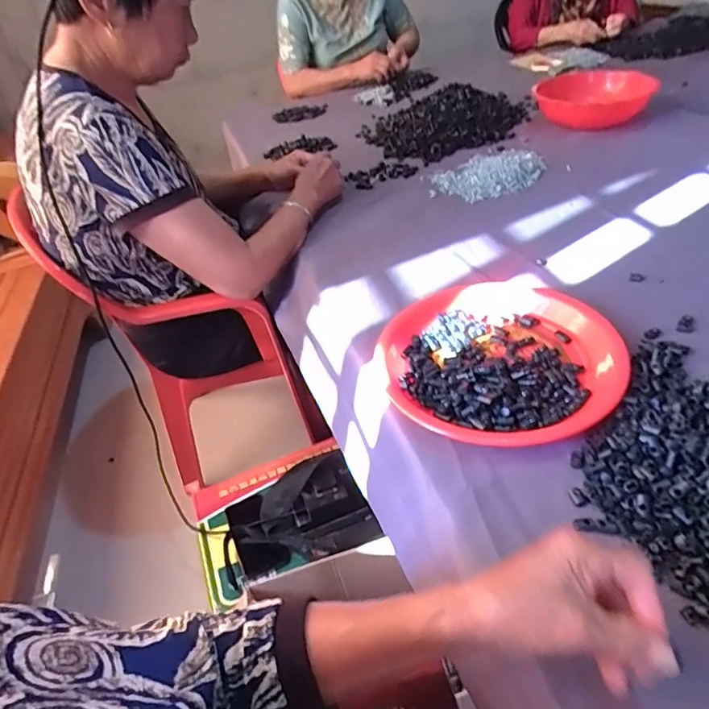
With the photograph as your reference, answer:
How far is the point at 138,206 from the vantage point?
2.429 feet

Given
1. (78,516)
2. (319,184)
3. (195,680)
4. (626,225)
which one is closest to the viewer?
(195,680)

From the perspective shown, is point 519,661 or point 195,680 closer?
point 195,680

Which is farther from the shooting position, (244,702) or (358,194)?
(358,194)

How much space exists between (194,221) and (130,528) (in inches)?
35.50

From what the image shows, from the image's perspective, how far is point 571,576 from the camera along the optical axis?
11.41 inches

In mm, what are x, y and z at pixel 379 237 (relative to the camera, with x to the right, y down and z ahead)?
(43, -197, 872)

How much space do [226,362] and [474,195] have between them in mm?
553

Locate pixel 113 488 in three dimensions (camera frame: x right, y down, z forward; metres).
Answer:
(-0.631, 0.351, 1.356)

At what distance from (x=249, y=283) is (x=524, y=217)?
18.35 inches

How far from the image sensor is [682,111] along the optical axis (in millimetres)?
1174

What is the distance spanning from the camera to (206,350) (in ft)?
3.116

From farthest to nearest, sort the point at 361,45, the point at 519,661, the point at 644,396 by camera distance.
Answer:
the point at 361,45, the point at 644,396, the point at 519,661

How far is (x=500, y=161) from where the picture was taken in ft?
3.297

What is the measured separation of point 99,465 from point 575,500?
1.280m

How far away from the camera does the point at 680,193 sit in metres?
0.846

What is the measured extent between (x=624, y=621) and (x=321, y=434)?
840mm

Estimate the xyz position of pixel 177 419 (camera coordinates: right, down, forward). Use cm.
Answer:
(-37.7, 13.8, 110.5)

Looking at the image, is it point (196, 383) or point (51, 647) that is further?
point (196, 383)

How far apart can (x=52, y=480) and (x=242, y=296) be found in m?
0.704

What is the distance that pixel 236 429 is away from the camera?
1.359 m

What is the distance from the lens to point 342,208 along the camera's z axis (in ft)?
3.350

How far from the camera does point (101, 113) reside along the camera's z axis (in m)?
0.702
